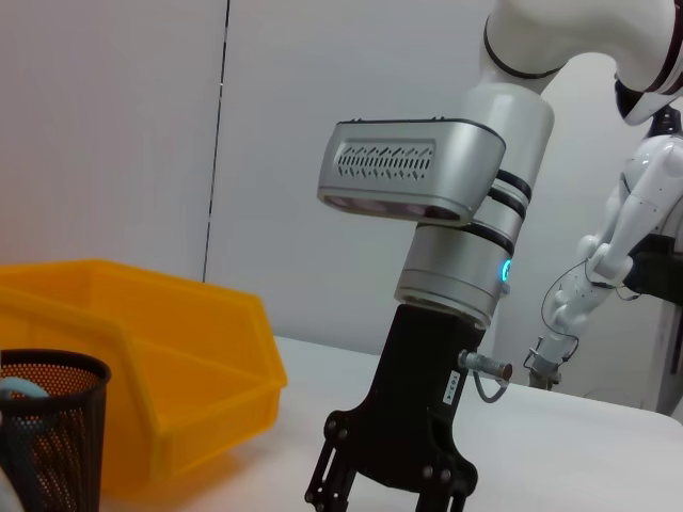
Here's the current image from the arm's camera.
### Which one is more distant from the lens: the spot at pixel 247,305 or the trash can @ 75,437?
the spot at pixel 247,305

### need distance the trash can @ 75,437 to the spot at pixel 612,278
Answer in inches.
approx. 70.1 in

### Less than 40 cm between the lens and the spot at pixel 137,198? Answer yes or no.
no

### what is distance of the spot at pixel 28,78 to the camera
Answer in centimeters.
approx. 73.5 cm

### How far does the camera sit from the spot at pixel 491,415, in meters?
approx. 0.658 m

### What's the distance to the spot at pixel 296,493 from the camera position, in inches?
approx. 18.0 in

